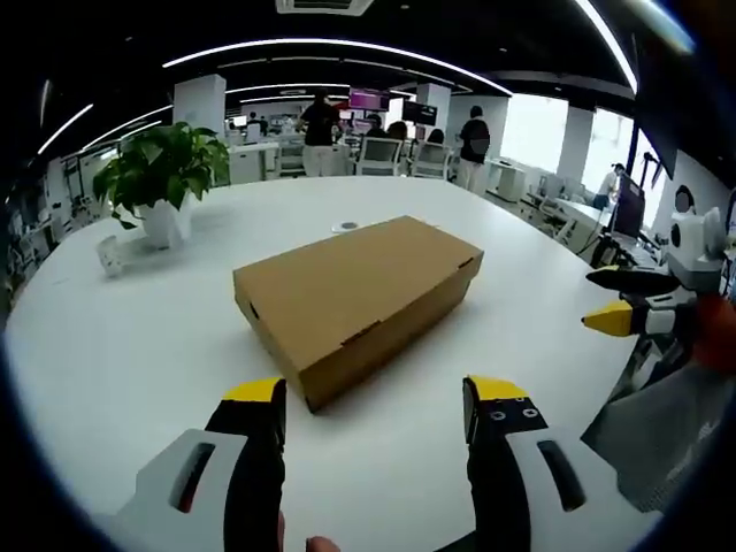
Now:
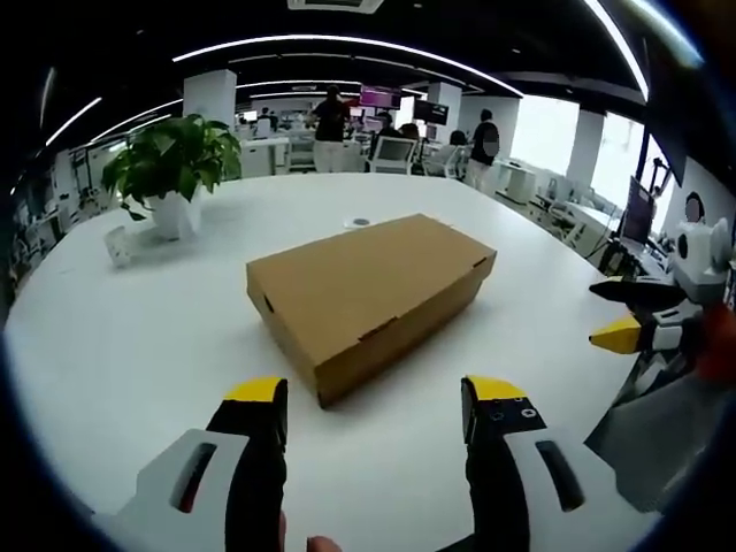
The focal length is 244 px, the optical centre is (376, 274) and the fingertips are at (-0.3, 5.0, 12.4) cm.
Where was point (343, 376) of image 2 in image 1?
[329, 381]
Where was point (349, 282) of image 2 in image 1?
[333, 287]
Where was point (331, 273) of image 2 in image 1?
[316, 278]
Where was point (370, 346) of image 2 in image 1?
[355, 351]
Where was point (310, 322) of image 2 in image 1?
[295, 327]
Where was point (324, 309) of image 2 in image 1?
[309, 315]
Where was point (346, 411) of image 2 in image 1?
[335, 415]
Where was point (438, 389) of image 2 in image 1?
[425, 392]
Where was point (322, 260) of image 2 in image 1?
[307, 266]
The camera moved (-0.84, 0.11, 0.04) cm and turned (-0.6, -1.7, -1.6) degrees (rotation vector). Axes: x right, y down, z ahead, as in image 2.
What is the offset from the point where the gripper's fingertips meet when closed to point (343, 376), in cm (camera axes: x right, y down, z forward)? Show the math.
In image 1: (329, 381)
Lens distortion: small
Without the rotation = (329, 381) rotated by (0.6, 1.7, 1.6) degrees = (334, 376)
Disparity in x = 334 - 343 = -9 px, too small to triangulate
Depth by eye ~ 19.5 cm
Right of the camera ~ -2.9 cm
Down from the camera ~ 8.8 cm
Offset = (right, down, depth) - fingertips = (-2.9, 8.8, 19.5) - (-0.3, 5.0, 12.4) = (-2.6, 3.8, 7.1) cm
Between the fingers? no
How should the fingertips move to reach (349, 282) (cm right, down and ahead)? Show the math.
In image 1: (333, 287)
Lens distortion: small
Without the rotation = (333, 287) rotated by (0.6, 1.7, 1.6) degrees = (340, 283)
Disparity in x = 340 - 349 = -9 px, too small to triangulate
Depth by eye ~ 23.6 cm
Right of the camera = (x - centre x) * depth / focal length = (349 - 376) * 23.6 / 244 = -2.6 cm
Down from the camera = (y - centre y) * depth / focal length = (282 - 274) * 23.6 / 244 = 0.8 cm
Offset = (right, down, depth) - fingertips = (-2.6, 0.8, 23.6) - (-0.3, 5.0, 12.4) = (-2.3, -4.2, 11.2) cm
Between the fingers? no
